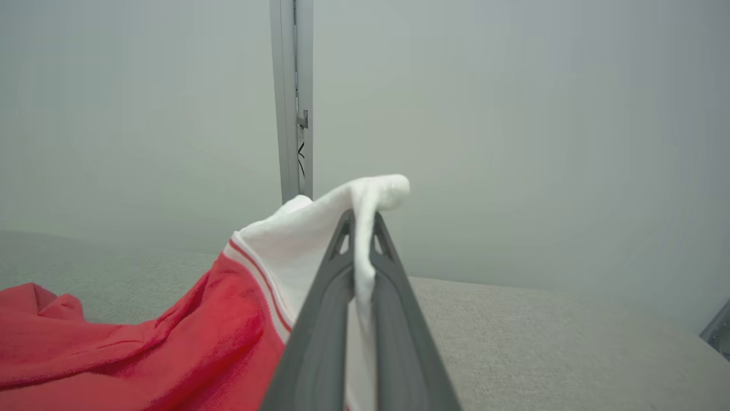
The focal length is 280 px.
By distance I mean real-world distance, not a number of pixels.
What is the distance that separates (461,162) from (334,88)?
0.279 m

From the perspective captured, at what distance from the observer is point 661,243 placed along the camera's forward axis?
0.550 meters

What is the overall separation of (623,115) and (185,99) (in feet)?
2.638

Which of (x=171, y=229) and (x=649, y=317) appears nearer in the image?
(x=649, y=317)

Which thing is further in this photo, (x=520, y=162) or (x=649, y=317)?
(x=520, y=162)

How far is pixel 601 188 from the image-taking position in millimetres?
523

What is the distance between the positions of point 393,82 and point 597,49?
33.5 centimetres

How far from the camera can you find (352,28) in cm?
46.4

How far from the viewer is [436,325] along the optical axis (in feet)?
0.852

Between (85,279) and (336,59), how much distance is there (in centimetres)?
46.6

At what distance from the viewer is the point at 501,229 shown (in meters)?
0.584

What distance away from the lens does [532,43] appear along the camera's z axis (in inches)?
17.43

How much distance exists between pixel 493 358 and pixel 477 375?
0.024 meters

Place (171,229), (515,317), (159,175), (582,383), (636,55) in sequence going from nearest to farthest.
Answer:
(582,383) < (515,317) < (636,55) < (159,175) < (171,229)

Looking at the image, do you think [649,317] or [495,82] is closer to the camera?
[649,317]

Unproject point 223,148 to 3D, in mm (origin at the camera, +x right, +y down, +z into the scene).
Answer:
(-284, -110, 565)

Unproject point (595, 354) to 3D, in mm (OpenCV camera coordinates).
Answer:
(210, 137, 238)

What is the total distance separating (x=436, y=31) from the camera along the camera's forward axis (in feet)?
1.484

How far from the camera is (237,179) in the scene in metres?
0.591

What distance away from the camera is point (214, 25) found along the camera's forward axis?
0.471 m

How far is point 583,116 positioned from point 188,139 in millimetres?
754

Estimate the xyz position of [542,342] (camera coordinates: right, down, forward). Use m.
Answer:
(0.166, 0.129, 0.248)

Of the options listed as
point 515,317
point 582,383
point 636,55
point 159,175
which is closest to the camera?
point 582,383
